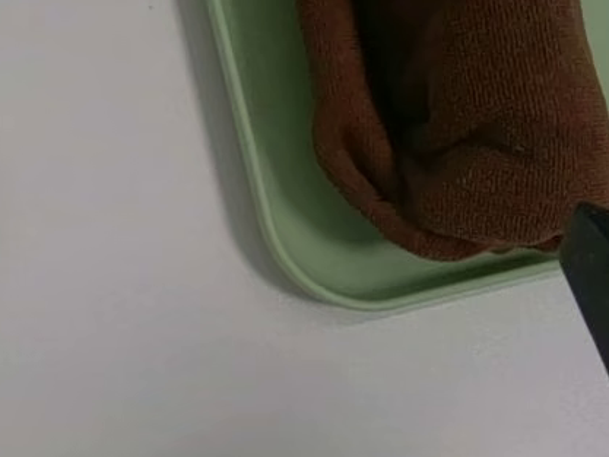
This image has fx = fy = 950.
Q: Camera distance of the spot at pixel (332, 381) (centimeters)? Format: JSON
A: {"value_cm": 29.8}
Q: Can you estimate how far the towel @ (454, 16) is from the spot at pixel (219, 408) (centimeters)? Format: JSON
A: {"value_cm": 13.0}
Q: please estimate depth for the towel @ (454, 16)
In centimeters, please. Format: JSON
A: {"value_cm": 25.7}
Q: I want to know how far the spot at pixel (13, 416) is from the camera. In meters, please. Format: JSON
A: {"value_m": 0.265}
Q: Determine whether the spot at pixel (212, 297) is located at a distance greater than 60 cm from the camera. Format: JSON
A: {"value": false}
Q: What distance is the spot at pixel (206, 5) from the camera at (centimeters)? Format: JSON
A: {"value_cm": 30.1}
